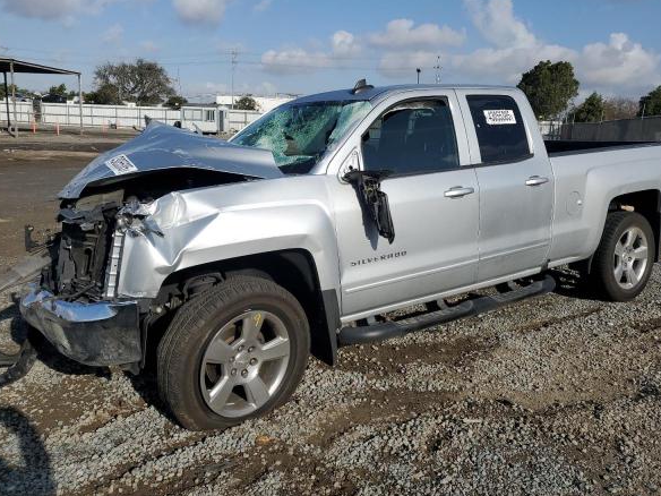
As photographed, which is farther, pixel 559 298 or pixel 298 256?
pixel 559 298

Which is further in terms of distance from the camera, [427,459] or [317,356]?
[317,356]

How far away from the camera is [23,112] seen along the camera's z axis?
55.5 m

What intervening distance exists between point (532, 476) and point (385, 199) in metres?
1.72

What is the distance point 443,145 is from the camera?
170 inches

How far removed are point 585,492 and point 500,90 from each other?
3.11 m

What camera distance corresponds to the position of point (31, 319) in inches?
137

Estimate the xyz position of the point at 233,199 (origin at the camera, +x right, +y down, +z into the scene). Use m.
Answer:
(-0.53, -0.26, 3.30)

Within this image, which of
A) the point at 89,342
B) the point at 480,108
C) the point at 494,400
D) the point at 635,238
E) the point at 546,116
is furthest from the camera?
the point at 546,116

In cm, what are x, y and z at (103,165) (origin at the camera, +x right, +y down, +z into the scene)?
(-132, -48, 349)

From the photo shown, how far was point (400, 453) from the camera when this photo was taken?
3.18m

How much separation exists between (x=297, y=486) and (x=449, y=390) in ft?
4.54

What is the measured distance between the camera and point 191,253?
315 cm

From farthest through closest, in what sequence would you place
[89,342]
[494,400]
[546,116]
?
[546,116], [494,400], [89,342]

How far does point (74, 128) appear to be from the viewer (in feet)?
179

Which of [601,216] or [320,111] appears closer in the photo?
[320,111]

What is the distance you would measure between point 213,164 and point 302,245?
2.24 feet

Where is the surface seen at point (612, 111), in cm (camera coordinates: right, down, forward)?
(2275, -1099, 4804)

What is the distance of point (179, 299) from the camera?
11.6 ft

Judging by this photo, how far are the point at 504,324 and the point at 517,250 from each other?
78 centimetres

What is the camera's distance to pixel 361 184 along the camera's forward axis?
12.1ft

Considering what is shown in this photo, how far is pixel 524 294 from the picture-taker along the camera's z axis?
479 centimetres

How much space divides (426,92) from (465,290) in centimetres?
148
